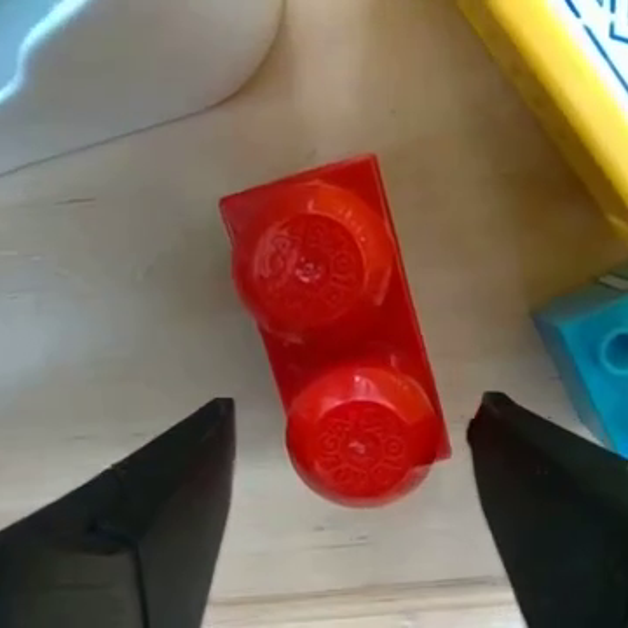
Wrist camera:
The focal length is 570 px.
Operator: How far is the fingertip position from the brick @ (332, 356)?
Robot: 0.015 m
